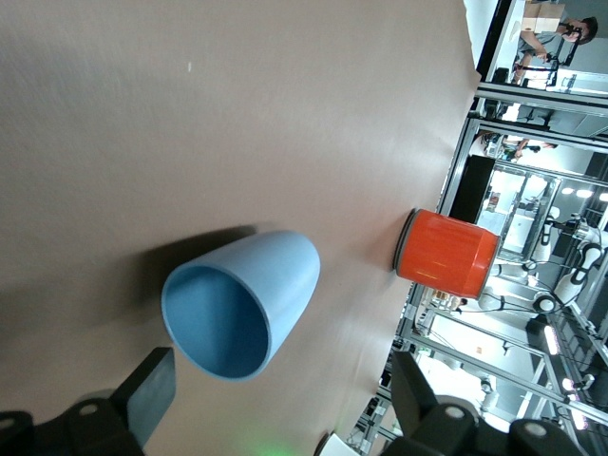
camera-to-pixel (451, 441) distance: 94 mm
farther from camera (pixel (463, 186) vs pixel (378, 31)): pixel (463, 186)
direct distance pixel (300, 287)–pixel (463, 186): 1845 mm
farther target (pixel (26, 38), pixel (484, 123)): pixel (484, 123)
